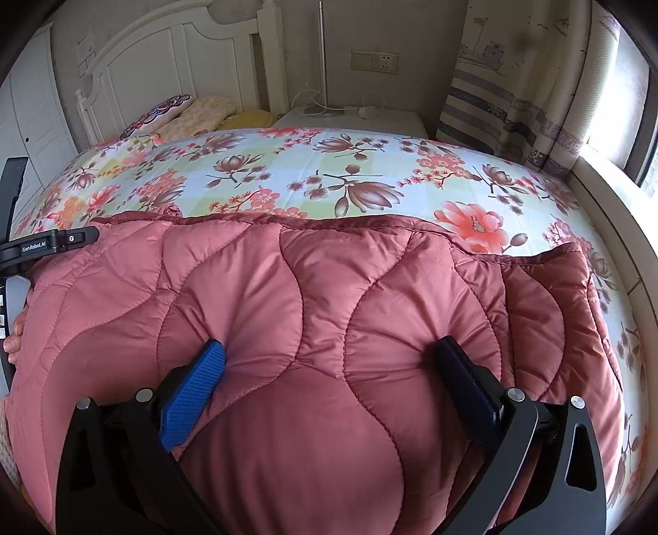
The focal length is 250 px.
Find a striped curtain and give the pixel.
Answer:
[514, 91]

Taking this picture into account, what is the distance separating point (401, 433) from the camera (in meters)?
0.081

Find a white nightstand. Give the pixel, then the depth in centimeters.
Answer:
(362, 117), 76.9 centimeters

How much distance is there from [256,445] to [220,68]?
4.034 ft

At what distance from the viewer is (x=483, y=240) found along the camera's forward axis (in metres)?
0.197

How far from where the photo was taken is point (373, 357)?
0.101 meters

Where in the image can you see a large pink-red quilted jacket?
(321, 296)

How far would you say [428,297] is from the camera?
0.111 meters

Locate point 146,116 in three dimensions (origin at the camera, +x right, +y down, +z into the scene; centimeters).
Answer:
(-71.3, -59.3, 64.1)

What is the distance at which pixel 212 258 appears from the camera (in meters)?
0.130

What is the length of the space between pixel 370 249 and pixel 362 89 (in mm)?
996

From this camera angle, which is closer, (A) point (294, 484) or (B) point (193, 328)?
(A) point (294, 484)

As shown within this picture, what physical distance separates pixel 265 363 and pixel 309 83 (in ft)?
3.542

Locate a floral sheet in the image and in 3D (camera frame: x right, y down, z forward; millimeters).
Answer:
(329, 173), at (-2, -105, 260)

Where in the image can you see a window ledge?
(609, 206)

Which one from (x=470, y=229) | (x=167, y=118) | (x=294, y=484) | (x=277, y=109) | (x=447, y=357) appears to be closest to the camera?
(x=294, y=484)

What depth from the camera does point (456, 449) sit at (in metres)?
0.071

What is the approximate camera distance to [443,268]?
121 mm

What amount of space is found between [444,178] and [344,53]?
86.0 centimetres

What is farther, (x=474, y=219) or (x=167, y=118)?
(x=167, y=118)

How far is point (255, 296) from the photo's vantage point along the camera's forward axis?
0.116m

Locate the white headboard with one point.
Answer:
(173, 62)

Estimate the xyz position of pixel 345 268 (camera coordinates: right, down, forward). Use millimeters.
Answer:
(7, -1, 119)
